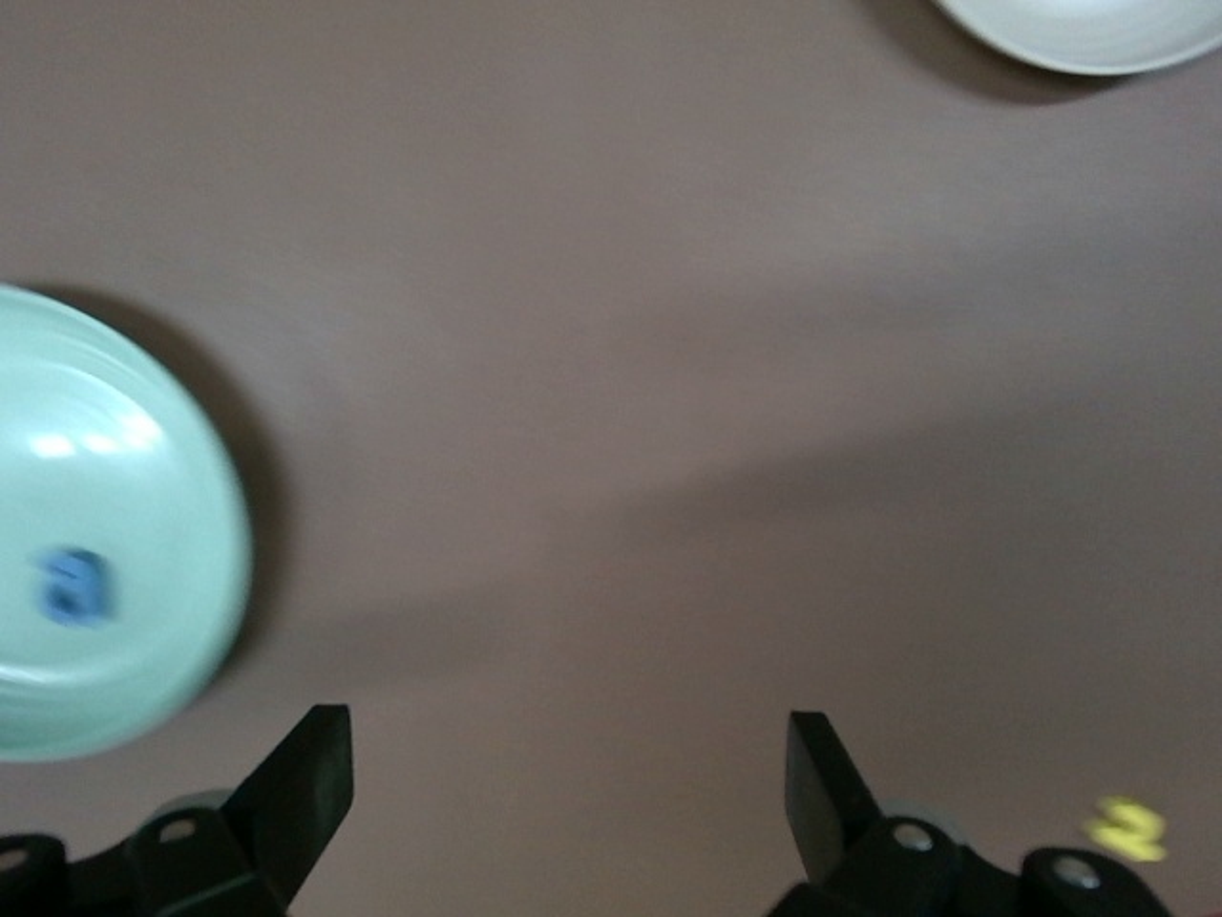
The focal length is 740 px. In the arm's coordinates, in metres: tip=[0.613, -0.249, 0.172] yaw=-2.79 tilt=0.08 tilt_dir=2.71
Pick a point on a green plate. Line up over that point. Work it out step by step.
Green plate: at (125, 530)
Going straight down, the gripper lands at: (573, 548)
Gap right in the picture ≈ -0.196 m
Gap up in the picture ≈ 0.015 m
Picture right, in the arm's axes = (cos(yaw), sin(yaw)) = (cos(-2.79), sin(-2.79)) = (-0.939, -0.344)
Picture up, in the arm's axes = (-sin(yaw), cos(yaw)) = (0.344, -0.939)
Move = gap right × picture right + gap up × picture up = -0.196 × (-0.939, -0.344) + 0.015 × (0.344, -0.939) = (0.189, 0.053) m
New position = tip + move = (0.613, -0.249) + (0.189, 0.053) = (0.802, -0.196) m
Length of the move = √(0.189² + 0.053²) = 0.196 m
Already lined up (within 0.02 m)? 0.196 ≥ 0.02, so no
